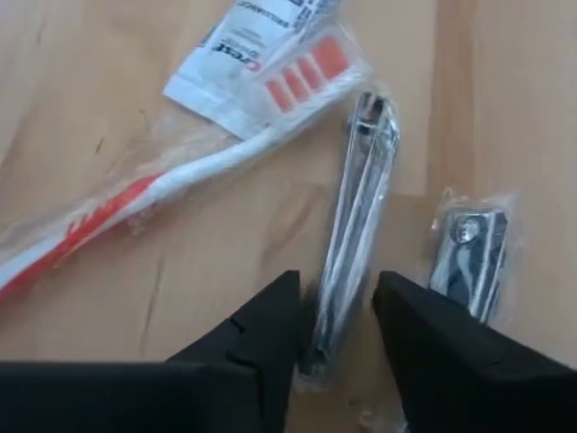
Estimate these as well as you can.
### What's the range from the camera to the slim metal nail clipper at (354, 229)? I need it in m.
~0.107 m

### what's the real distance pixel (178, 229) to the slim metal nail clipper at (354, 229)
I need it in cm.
~5.3 cm

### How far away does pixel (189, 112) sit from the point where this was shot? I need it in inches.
~5.3 in

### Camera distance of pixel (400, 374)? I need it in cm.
~8.9 cm

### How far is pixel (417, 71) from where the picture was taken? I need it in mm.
~132 mm

